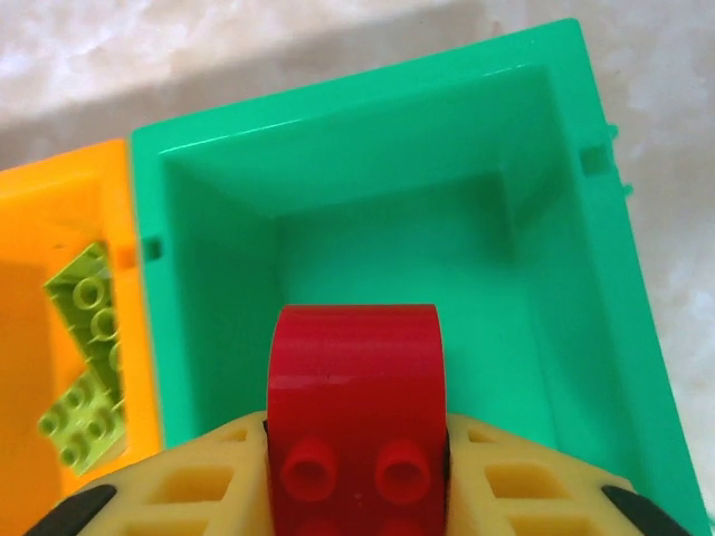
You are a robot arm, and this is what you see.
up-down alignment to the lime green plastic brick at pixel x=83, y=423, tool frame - down: 6 centimeters
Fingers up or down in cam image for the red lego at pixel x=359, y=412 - up
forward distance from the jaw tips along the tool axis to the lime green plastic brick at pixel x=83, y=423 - 7 centimeters
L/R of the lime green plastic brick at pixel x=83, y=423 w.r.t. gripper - left
